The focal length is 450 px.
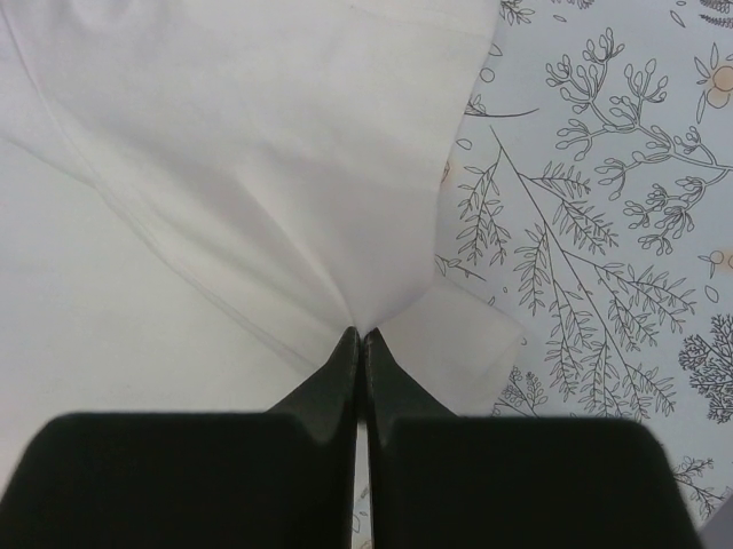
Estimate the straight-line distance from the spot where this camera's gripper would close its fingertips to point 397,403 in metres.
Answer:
0.065

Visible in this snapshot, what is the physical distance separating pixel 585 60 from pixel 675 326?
12.7 centimetres

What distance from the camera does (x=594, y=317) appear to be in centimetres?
20.6

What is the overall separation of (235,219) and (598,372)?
181 mm

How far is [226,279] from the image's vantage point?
0.203 m

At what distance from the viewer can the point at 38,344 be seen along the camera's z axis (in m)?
0.210

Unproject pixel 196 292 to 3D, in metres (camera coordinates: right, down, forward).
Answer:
(-0.078, 0.006, 0.206)

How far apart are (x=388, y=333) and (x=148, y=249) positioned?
0.116m

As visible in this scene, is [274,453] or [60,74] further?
[60,74]

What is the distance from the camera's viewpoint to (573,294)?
0.671 ft

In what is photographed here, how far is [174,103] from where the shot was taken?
0.631ft

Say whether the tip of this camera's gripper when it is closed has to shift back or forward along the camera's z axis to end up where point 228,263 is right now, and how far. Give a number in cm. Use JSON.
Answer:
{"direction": "forward", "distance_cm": 5.2}

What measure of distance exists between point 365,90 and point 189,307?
4.92 inches

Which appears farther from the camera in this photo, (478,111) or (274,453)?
(478,111)

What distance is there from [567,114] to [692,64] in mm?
56

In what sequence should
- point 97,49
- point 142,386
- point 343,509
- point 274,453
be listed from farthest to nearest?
point 142,386
point 97,49
point 343,509
point 274,453

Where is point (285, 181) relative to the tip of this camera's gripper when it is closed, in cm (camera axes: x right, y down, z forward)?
(-3.4, -6.2, 4.7)

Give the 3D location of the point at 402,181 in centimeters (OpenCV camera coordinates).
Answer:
(1.6, -4.3, 19.8)

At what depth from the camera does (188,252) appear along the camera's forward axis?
20.2 centimetres

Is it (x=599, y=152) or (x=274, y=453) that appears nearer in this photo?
(x=274, y=453)

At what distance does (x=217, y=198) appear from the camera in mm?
196

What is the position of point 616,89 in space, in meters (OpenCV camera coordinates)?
(0.108, -0.082, 0.193)

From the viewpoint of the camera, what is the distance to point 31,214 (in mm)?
202

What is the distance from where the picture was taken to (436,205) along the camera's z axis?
20.0 centimetres

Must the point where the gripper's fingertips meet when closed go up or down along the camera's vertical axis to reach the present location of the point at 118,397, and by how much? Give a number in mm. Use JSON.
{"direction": "down", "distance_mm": 37}

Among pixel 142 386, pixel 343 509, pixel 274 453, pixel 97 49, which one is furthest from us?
pixel 142 386

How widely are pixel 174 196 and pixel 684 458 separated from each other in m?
0.267
